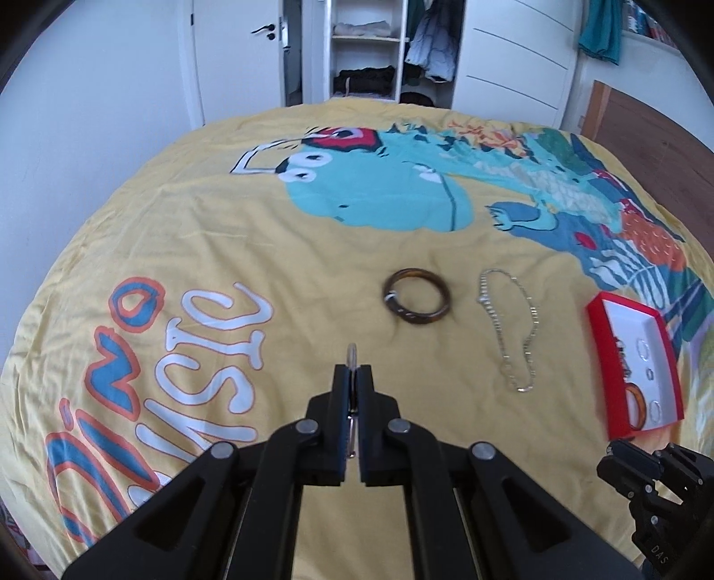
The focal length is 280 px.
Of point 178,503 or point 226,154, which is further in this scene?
point 226,154

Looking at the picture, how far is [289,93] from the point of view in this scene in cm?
134.0

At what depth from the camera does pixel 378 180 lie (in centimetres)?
45.3

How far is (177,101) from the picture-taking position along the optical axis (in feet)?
4.250

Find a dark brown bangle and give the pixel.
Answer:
(416, 302)

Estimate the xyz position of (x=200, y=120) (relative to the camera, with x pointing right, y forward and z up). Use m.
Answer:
(-1.201, 1.558, 1.421)

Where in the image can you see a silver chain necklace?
(509, 328)

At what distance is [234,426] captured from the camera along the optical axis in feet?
0.644

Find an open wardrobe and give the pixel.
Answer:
(366, 49)

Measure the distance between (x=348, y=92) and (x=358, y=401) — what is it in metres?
1.624

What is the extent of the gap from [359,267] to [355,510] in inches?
9.86

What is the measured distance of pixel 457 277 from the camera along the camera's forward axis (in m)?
0.317

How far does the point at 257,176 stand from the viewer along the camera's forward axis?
0.458 meters

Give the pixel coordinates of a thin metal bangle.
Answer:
(351, 353)

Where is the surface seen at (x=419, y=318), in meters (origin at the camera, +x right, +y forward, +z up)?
(0.067, 0.274, -0.018)

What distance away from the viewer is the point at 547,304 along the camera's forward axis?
296 mm

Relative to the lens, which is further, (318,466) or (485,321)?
(485,321)

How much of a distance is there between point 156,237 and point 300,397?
13.64 inches

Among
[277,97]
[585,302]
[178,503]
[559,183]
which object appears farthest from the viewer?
[277,97]

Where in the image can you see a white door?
(241, 58)

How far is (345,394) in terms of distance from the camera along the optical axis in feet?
0.324

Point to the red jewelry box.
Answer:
[598, 330]

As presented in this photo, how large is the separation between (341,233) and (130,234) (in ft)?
1.244
